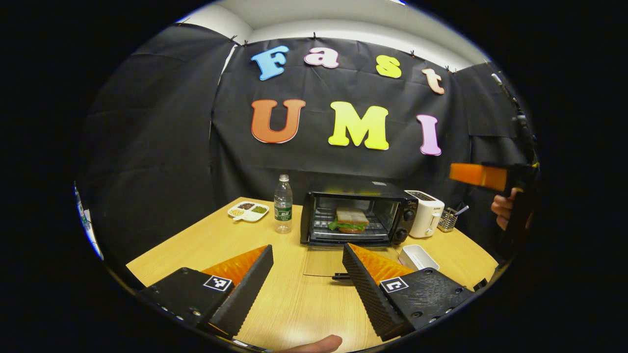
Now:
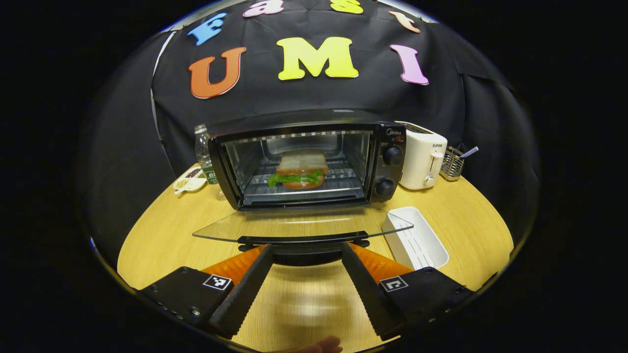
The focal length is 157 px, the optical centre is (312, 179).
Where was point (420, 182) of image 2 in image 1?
[423, 232]
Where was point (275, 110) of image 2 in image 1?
[322, 168]
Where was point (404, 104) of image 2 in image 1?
[419, 173]
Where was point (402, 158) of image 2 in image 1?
[414, 217]
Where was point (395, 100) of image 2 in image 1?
[413, 170]
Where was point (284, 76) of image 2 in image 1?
[333, 141]
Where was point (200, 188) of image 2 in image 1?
[258, 220]
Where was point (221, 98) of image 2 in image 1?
[278, 146]
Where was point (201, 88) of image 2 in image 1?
[262, 130]
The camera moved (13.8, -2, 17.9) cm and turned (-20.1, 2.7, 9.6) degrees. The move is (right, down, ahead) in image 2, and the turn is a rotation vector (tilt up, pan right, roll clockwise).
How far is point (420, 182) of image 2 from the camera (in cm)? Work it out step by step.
Same point in image 1: (423, 232)
Lens distortion: too large to triangulate
Depth by eye ≈ 33.6 cm
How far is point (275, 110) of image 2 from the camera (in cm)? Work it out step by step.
Same point in image 1: (322, 168)
Lens distortion: too large to triangulate
Depth by eye ≈ 62.1 cm
